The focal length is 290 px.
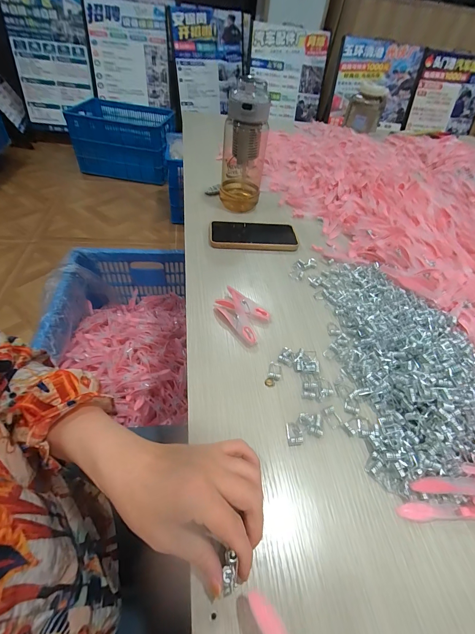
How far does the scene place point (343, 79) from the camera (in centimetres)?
198.3

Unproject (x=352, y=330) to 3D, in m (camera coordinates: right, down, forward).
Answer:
(0.158, 0.019, 0.401)

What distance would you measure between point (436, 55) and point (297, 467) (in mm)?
2864

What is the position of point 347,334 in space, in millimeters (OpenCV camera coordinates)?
(151, 23, 402)

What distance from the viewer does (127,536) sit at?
1.308 feet

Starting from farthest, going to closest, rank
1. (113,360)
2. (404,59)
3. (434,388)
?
(404,59), (113,360), (434,388)

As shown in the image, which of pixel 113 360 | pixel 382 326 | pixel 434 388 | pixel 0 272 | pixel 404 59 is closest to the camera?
pixel 434 388

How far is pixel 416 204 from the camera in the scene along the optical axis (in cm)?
58.3

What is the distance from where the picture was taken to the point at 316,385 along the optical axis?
34.1cm

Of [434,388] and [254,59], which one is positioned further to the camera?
[254,59]

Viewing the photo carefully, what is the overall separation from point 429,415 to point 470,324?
0.182 m

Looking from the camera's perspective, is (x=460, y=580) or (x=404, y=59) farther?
(x=404, y=59)

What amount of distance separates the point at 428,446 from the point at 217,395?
0.219m

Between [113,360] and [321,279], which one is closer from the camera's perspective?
[321,279]

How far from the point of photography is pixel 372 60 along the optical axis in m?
1.980

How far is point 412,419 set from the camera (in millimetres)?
312

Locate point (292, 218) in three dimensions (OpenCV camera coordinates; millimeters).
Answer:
(114, -203, 604)

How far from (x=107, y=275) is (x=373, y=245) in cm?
90.6

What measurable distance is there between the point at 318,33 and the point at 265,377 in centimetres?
276.0

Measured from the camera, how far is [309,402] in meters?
0.331

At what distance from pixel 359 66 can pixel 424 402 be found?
2.530 meters

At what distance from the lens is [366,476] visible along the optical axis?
285mm

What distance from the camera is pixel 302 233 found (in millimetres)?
566
